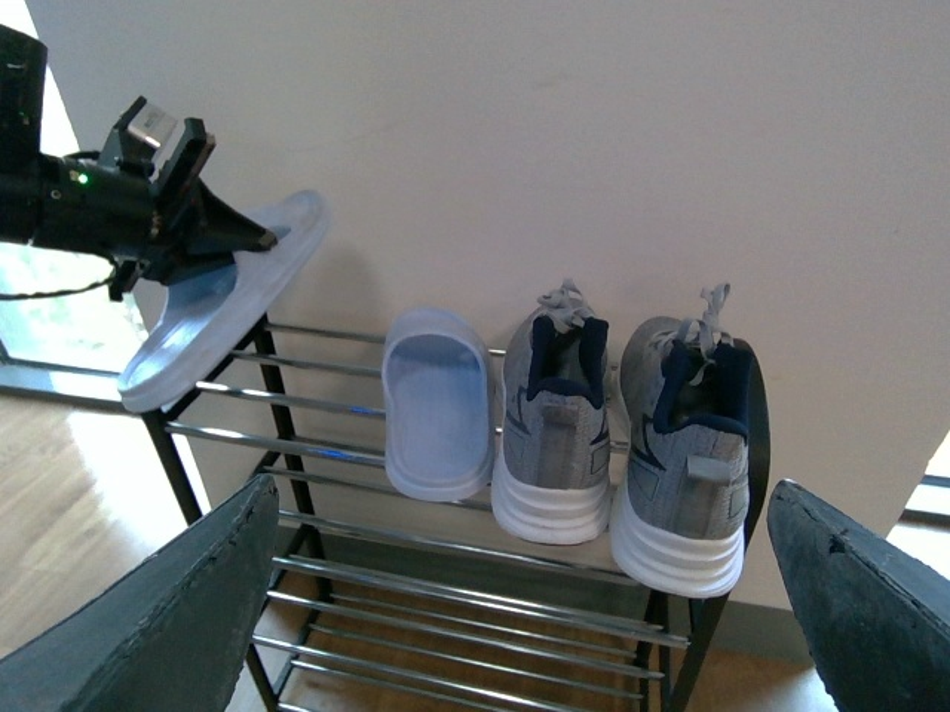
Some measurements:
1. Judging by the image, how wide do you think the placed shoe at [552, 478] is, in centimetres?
About 6.6 cm.
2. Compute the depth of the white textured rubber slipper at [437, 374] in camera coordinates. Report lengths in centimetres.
About 47.3 cm.
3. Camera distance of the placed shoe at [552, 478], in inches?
About 14.8 in.
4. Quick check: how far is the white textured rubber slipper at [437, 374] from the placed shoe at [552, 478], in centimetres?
About 14.1 cm.
